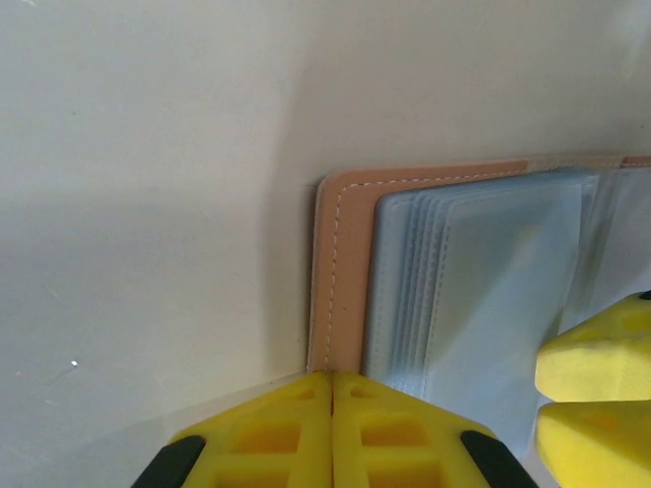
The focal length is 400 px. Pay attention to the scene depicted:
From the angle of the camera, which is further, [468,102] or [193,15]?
[468,102]

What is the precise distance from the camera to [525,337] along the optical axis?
0.113 metres

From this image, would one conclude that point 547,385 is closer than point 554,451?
No

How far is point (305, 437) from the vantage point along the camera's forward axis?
0.063 m

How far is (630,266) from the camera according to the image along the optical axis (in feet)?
0.480

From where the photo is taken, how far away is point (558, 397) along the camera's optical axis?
0.116 meters

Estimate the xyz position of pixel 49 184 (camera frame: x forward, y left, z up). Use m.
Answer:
(0.055, 0.039, 0.008)

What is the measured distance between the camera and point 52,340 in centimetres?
6.2

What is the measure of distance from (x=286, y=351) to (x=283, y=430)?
18 mm

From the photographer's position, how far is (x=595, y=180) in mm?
107

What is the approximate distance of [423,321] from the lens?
90 mm

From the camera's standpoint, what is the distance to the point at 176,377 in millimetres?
75

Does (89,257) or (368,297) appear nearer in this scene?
(89,257)

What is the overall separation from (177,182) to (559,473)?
0.104m

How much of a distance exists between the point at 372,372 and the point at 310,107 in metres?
0.058

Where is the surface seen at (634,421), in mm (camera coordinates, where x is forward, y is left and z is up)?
(81, -63, -36)

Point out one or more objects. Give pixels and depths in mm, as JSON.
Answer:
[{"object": "open card holder", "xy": [341, 254], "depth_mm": 79}, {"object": "table", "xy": [153, 203], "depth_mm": 63}]
